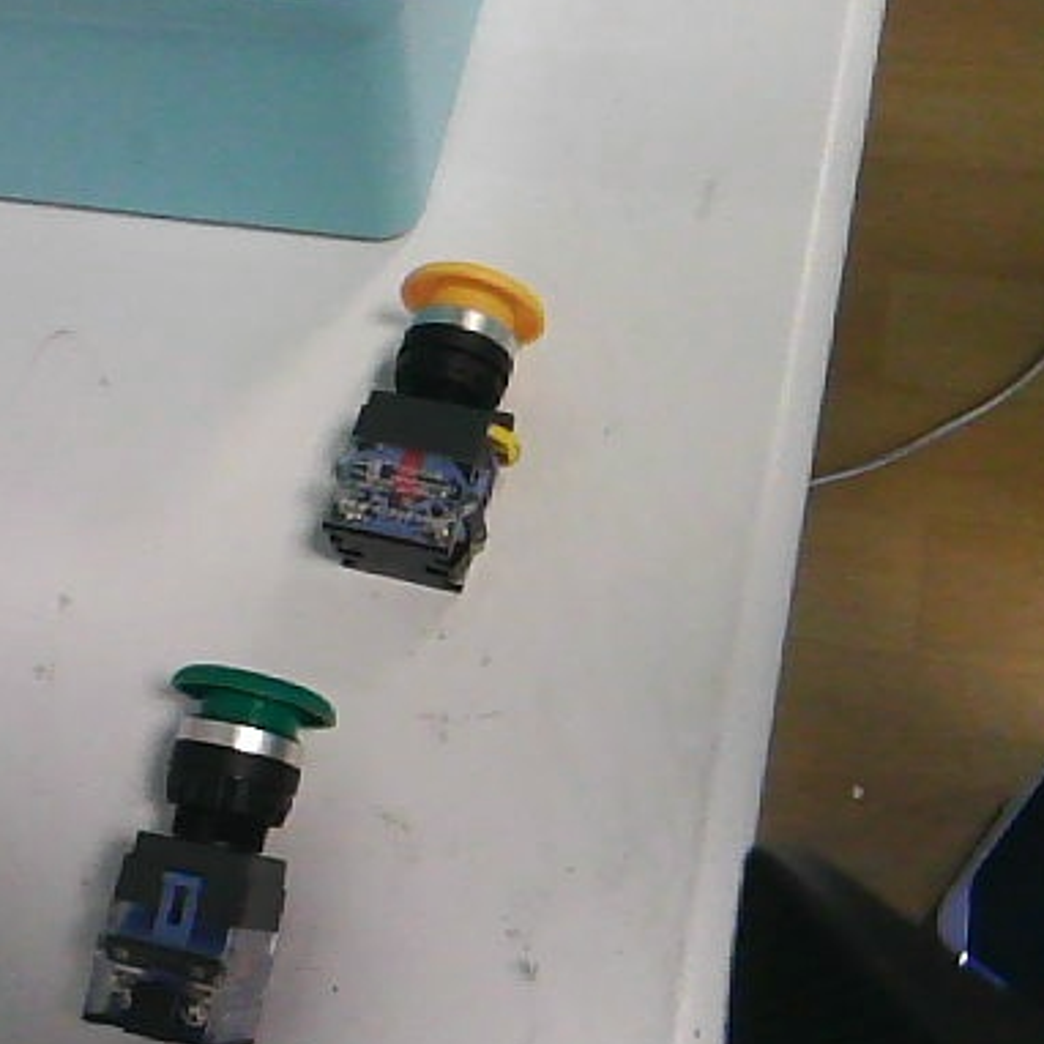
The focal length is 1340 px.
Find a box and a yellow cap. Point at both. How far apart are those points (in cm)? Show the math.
Box: at (277, 99), depth ≈ 32.4 cm
Yellow cap: at (465, 285), depth ≈ 33.1 cm
Offset in the image plane ≈ 6.3 cm
Depth offset = 33.1 - 32.4 = 0.7 cm
Total distance = √(offset in the image plane² + depth offset²) = √(6.3² + 0.7²) = 6.3 cm
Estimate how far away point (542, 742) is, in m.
0.315
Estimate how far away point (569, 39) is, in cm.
39.7
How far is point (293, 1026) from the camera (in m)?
0.297
